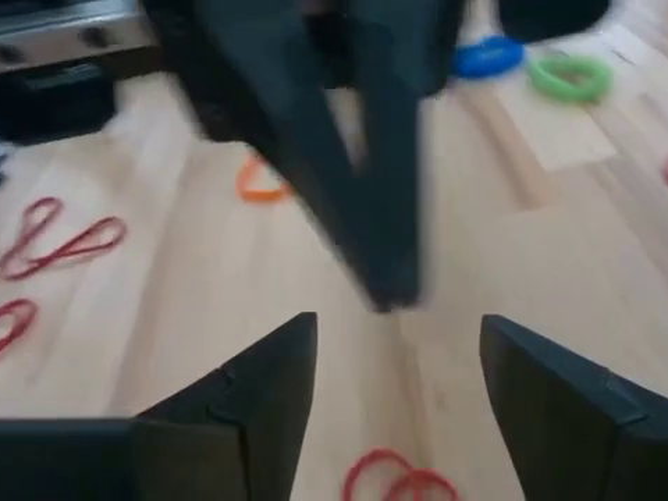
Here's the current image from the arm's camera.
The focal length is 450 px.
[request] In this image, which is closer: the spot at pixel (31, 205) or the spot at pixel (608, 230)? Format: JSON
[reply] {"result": "spot at pixel (608, 230)"}
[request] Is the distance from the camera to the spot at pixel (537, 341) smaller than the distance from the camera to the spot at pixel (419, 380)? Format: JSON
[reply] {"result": true}
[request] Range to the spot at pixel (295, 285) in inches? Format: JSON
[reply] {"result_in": 9.1}
